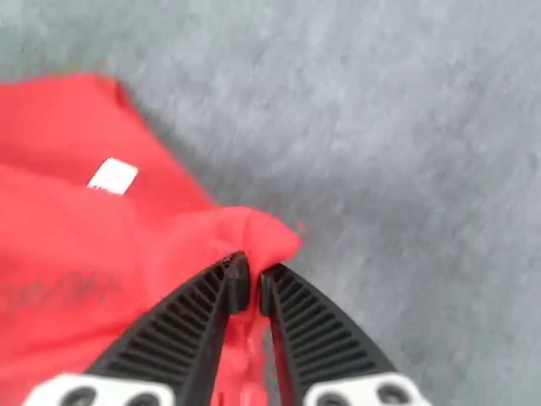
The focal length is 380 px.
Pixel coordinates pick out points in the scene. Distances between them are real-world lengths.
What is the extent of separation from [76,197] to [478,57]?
0.849 feet

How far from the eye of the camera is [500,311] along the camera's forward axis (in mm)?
265

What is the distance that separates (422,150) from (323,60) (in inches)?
3.37

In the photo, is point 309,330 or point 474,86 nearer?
point 309,330

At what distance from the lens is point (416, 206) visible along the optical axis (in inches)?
9.85

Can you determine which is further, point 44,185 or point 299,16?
point 299,16

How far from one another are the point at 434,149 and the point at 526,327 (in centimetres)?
14.4

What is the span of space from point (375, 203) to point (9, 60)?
0.747 ft

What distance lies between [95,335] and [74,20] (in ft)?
0.57

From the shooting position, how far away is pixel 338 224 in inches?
9.59

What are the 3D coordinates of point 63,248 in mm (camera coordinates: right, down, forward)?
(-113, 24, 202)

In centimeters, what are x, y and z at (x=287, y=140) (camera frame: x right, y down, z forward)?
(0.5, -3.9, 23.5)

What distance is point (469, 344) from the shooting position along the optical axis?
0.866 ft

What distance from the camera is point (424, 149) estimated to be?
24.8 cm

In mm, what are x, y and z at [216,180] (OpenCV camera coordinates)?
(-38, -14, 230)

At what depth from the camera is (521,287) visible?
0.873 feet

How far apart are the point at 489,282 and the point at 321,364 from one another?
0.735 feet

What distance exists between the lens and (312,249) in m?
0.24

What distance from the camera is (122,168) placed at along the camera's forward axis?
0.21m

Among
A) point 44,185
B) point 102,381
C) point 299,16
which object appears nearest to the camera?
point 102,381

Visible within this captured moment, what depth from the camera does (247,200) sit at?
0.23 metres

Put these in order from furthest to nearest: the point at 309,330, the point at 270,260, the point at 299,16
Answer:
the point at 299,16 > the point at 270,260 > the point at 309,330

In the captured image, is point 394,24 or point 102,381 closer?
point 102,381
